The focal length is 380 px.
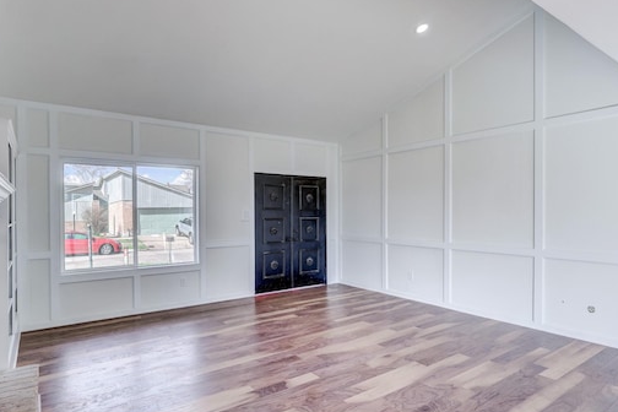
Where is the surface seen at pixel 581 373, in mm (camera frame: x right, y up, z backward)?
(2143, -1324, -3070)

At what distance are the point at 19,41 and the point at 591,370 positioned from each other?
5.46 meters

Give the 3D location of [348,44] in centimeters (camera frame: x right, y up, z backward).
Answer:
(41, 171, -409)

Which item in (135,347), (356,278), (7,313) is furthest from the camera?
(356,278)

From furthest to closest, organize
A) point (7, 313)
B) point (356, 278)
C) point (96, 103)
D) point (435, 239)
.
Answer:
point (356, 278) > point (435, 239) > point (96, 103) > point (7, 313)

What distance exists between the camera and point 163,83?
4.06m

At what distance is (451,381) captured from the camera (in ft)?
9.36

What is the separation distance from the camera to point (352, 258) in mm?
6327

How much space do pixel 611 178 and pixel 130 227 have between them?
514 centimetres

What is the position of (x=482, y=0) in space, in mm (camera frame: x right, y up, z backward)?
(1709, 2032, -3904)

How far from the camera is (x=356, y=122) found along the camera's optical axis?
586 cm

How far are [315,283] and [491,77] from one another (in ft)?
12.6

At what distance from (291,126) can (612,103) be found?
3.66 m

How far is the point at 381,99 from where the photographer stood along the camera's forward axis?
5.35 m

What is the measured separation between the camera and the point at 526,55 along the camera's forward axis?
14.1ft

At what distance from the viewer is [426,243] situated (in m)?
5.20

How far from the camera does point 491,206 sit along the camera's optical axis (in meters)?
4.57

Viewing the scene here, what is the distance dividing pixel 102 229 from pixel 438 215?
424 centimetres

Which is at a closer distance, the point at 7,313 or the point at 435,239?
the point at 7,313

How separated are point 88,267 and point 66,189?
937mm

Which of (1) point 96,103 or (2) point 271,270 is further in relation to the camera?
(2) point 271,270

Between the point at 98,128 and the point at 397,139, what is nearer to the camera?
the point at 98,128

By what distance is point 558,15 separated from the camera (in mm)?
2316
